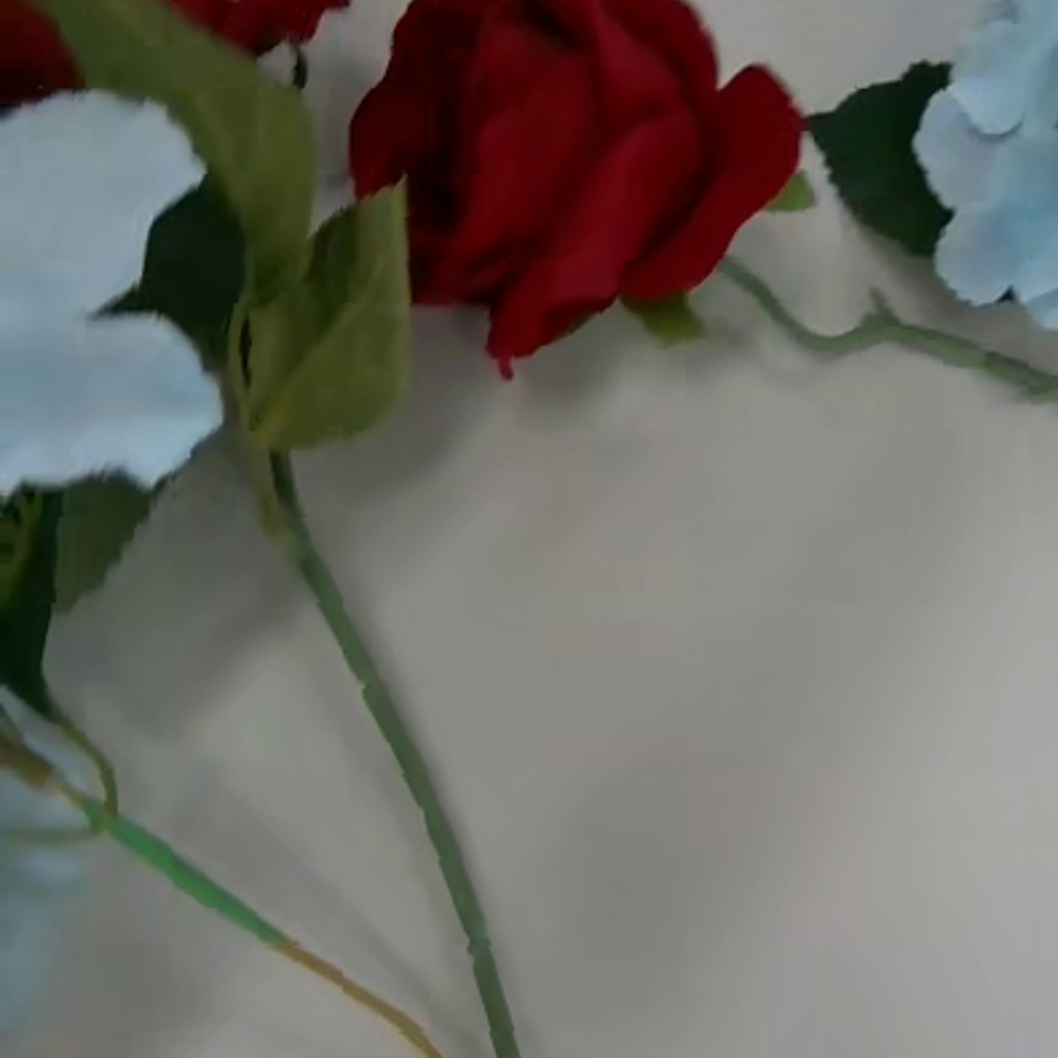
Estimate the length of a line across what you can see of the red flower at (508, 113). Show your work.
Real size ≈ 8.3 cm
Endpoints: (400, 22), (704, 280)
Size in pixels = √((704 − 400)² + (280 − 22)²) = 399 px
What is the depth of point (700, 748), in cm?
27.2
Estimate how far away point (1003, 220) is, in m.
0.263
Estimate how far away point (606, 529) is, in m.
0.261
